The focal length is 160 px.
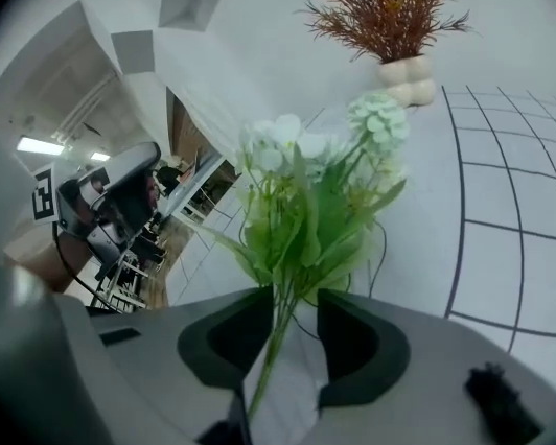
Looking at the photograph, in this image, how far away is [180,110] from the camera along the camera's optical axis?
4.618 ft

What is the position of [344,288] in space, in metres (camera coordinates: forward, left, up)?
(0.111, -0.050, -0.052)

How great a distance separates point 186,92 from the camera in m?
0.180

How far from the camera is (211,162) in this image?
121.3 cm

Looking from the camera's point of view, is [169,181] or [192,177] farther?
[169,181]

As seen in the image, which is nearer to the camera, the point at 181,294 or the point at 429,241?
the point at 429,241

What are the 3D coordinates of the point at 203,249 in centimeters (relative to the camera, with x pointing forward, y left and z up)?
(28.9, 14.1, -5.1)

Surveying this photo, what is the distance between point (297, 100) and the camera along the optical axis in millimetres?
542

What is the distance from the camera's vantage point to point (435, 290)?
70 millimetres

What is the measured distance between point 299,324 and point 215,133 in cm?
27.3

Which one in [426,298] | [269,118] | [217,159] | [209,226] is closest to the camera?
[426,298]

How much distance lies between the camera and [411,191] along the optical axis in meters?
0.113

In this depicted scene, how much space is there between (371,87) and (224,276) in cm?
60.0

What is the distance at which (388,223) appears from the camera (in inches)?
4.51

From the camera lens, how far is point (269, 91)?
57.2cm

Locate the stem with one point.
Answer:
(271, 353)

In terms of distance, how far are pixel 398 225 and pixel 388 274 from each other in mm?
42

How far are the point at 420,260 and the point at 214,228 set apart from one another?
0.317 m
